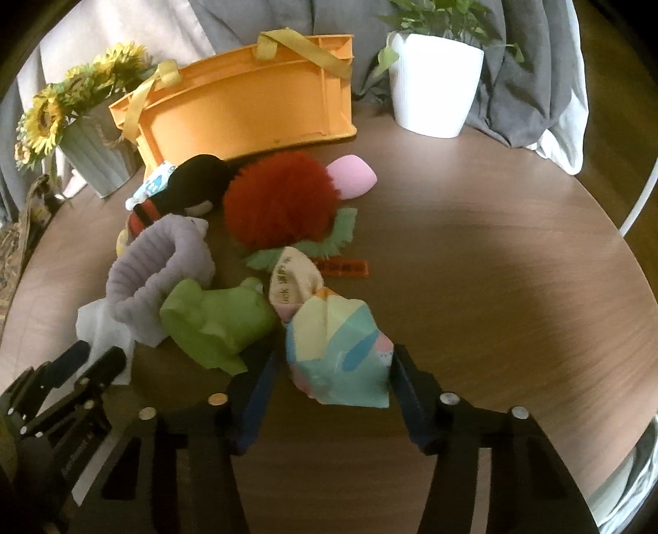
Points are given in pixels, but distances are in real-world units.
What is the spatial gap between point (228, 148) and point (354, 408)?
306 millimetres

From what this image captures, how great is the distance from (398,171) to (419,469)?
26.2 cm

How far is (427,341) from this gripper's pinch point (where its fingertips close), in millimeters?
57

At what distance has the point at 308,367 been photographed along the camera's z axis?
0.100 metres

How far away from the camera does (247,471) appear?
103mm

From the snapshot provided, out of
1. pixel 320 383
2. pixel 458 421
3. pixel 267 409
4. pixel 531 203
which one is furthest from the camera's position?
pixel 531 203

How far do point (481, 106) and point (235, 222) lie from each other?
0.478m

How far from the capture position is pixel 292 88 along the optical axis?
0.716 feet

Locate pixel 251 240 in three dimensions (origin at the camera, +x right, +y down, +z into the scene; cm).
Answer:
(-4.9, -2.5, 14.5)

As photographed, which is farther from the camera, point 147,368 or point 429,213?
point 429,213

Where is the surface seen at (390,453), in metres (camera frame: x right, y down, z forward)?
(0.030, 0.090, 0.108)

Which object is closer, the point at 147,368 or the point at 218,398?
the point at 218,398

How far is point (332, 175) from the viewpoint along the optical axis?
200mm

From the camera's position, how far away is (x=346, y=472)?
10.3cm

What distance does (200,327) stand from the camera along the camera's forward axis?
0.345 feet

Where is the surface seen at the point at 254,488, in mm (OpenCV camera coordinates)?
(-42, 111, 98)

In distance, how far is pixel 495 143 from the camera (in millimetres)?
313

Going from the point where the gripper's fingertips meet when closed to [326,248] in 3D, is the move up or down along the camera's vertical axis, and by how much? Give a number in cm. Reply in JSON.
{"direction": "up", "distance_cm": 5.8}

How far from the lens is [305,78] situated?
0.210m

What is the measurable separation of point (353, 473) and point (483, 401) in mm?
84

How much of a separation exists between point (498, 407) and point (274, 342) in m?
0.142

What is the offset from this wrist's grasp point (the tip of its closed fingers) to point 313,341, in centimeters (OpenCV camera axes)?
(-0.9, -1.2, -2.7)

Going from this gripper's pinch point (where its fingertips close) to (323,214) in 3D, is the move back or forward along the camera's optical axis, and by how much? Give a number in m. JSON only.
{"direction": "forward", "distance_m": 0.023}

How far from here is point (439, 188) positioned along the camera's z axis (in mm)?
228

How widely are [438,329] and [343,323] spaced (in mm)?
76

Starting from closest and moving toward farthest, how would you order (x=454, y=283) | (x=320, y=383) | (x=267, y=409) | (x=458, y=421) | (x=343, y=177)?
(x=458, y=421) → (x=320, y=383) → (x=267, y=409) → (x=454, y=283) → (x=343, y=177)

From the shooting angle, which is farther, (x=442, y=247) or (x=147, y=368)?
(x=442, y=247)
